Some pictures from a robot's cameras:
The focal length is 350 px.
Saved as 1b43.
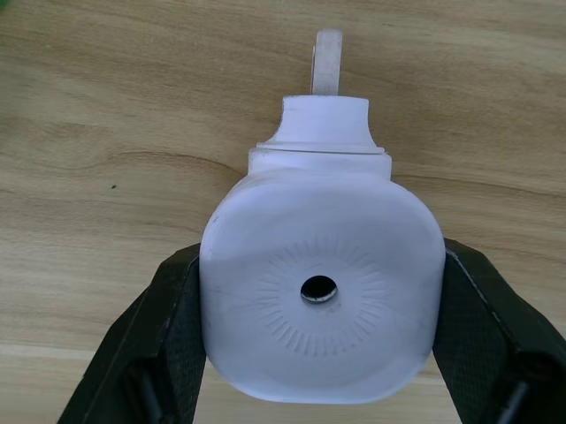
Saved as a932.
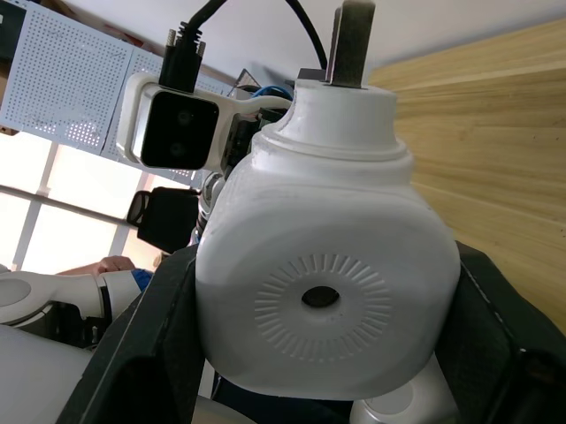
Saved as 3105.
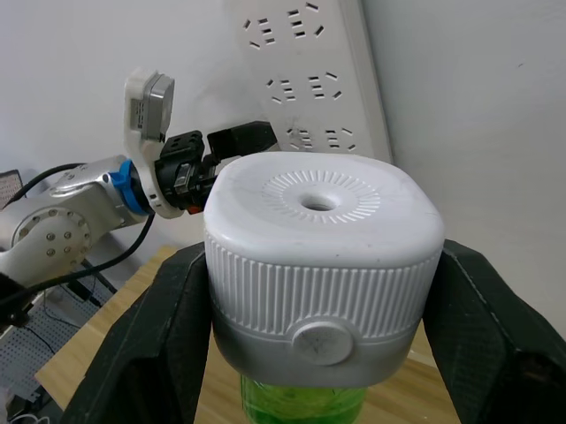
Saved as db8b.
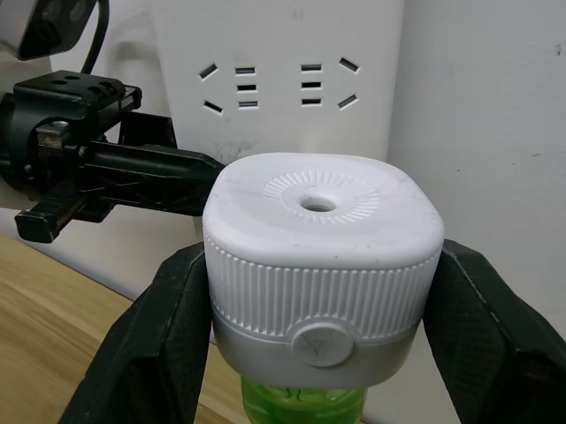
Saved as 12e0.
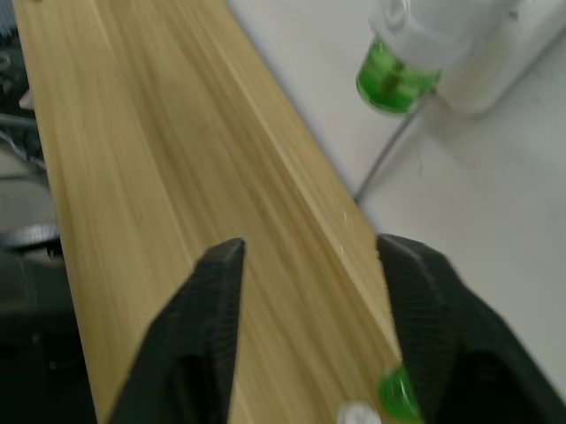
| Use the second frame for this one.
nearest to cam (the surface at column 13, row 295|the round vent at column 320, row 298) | round vent at column 320, row 298 |
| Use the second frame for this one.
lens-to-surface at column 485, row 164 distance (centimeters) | 37 |
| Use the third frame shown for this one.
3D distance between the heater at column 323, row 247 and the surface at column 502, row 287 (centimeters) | 4 |
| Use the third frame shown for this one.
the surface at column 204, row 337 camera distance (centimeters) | 8 |
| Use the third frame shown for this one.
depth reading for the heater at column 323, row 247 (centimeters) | 7 |
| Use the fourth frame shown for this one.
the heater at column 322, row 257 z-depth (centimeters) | 7 |
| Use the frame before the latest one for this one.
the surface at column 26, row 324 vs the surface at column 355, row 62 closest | surface at column 355, row 62 |
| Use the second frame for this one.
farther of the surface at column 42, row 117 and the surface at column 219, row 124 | surface at column 42, row 117 |
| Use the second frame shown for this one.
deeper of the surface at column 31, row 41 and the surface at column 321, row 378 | surface at column 31, row 41 |
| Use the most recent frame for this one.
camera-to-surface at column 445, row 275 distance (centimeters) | 7 |
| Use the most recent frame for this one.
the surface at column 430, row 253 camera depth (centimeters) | 8 |
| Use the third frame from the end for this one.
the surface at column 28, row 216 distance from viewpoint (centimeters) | 24 |
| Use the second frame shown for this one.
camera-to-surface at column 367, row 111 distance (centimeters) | 7 |
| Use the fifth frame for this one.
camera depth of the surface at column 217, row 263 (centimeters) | 8 |
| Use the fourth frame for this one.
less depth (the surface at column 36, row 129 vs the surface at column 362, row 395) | surface at column 362, row 395 |
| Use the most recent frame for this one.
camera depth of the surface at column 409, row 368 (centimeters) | 8 |
